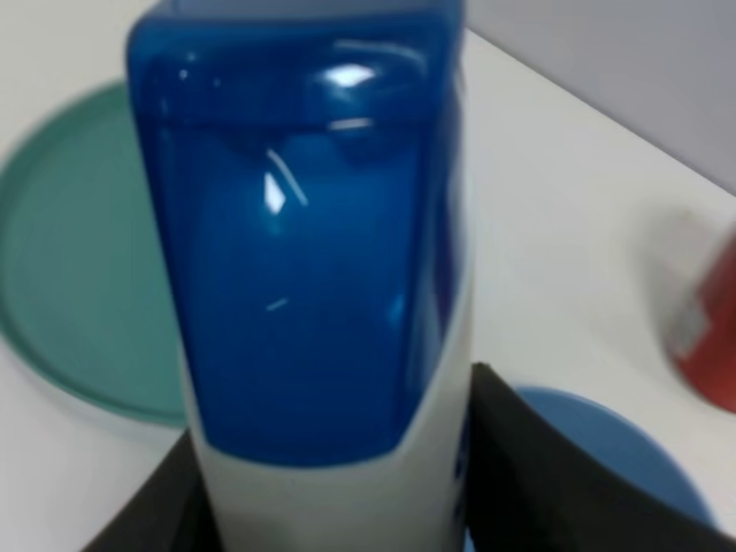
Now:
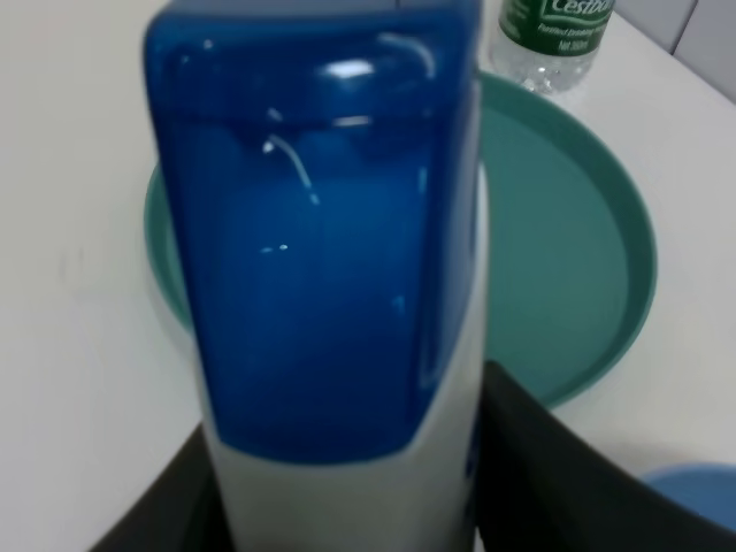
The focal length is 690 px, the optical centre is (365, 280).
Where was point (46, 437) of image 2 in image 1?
out of view
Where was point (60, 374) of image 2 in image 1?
out of view
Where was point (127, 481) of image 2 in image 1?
[24, 509]
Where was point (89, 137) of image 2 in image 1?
out of view
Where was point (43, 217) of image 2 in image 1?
out of view
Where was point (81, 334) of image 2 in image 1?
out of view
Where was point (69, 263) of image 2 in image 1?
out of view
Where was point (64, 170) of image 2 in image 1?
out of view
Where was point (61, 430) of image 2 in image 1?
out of view
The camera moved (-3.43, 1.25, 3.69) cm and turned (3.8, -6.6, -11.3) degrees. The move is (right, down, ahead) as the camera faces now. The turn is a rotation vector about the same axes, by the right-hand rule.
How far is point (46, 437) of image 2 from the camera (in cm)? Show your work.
In image 1: out of view, so can't triangulate
Estimated depth ≈ 24.3 cm
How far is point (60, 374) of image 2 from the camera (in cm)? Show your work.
In image 1: out of view, so can't triangulate
Estimated depth ≈ 25.8 cm
